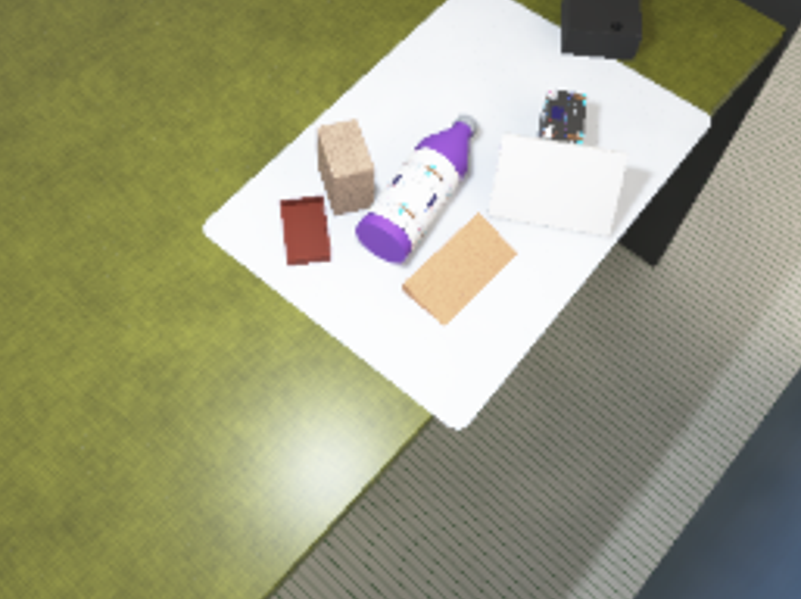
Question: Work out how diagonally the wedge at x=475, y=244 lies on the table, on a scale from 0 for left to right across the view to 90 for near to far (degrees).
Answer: 48 degrees

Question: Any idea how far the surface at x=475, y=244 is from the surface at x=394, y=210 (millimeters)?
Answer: 111 millimetres

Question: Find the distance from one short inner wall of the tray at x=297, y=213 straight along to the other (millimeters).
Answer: 80 millimetres

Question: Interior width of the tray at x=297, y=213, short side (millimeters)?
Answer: 49 millimetres

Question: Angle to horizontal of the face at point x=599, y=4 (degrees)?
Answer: 0 degrees

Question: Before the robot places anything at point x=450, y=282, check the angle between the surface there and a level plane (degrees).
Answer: 19 degrees

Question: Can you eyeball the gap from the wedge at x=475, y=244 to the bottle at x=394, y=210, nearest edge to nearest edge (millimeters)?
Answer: 17 millimetres

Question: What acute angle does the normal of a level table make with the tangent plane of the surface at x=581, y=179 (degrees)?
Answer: 41 degrees

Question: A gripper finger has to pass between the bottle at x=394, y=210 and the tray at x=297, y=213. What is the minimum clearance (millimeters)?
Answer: 31 millimetres

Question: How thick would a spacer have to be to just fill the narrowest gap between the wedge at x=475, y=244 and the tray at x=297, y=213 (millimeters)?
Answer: 88 millimetres

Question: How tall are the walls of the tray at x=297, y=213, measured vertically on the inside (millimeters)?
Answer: 13 millimetres

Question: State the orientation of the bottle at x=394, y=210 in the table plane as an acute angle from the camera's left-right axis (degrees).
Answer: 59 degrees

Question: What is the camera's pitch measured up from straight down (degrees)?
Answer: 27 degrees

